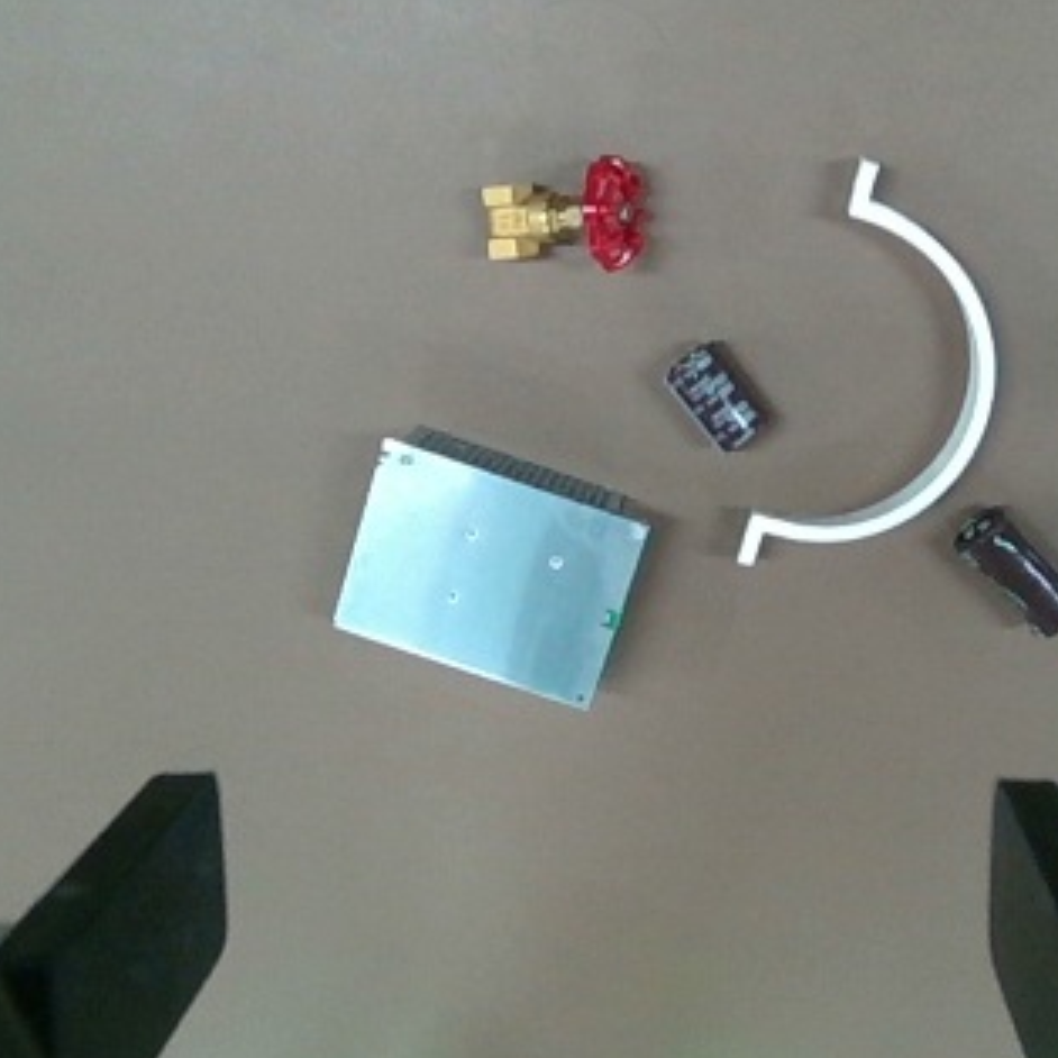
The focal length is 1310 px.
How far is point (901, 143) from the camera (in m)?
0.61
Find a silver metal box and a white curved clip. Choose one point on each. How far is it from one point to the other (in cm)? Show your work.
Silver metal box: at (493, 564), depth ≈ 61.4 cm
White curved clip: at (854, 527), depth ≈ 61.6 cm
Offset in the image plane ≈ 17.0 cm
Depth offset = 61.6 − 61.4 = 0.2 cm
Total distance = √(offset in the image plane² + depth offset²) = √(17.0² + 0.2²) = 17.0 cm
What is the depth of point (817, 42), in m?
0.60
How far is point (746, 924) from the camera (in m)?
0.68
